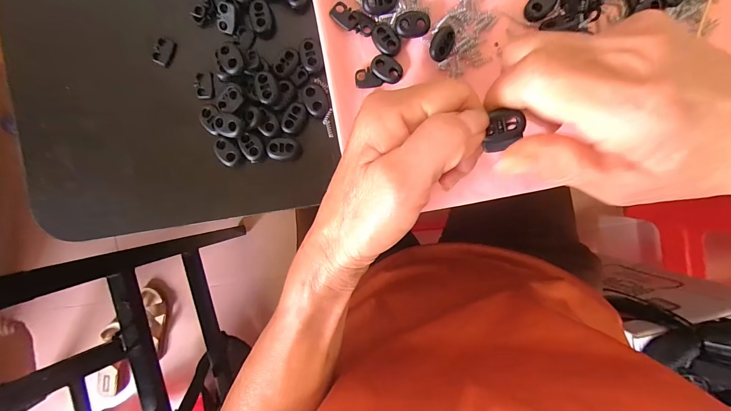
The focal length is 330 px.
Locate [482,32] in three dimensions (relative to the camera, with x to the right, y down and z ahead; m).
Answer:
(0.076, -0.113, 0.215)

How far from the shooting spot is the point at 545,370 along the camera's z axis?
7.82 inches

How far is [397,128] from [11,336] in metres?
1.195

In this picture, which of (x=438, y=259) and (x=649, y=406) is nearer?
(x=649, y=406)

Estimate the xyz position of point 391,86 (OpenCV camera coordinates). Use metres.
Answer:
(0.017, -0.079, 0.219)

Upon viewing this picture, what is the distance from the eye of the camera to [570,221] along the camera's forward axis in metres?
0.419

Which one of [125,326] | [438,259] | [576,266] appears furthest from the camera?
[125,326]

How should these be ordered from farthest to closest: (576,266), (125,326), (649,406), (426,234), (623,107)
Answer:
(426,234) > (125,326) > (576,266) > (649,406) > (623,107)

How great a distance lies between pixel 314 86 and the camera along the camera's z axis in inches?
8.42

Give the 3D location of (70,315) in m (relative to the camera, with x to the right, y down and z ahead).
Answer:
(-0.874, 0.325, 0.979)

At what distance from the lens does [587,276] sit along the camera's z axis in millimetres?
401

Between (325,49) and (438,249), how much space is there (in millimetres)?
232

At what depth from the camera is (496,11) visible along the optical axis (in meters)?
0.215

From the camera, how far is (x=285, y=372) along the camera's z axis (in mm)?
197

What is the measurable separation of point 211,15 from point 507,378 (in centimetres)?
29.5

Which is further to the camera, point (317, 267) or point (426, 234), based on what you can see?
point (426, 234)

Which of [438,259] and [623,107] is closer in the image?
[623,107]

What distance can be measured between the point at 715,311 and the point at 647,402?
0.542 meters

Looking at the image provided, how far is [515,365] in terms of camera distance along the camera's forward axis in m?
0.207

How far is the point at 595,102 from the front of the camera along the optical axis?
0.405 ft

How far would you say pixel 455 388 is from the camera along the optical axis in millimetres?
197

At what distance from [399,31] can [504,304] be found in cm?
21.9

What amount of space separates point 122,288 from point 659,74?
0.607m
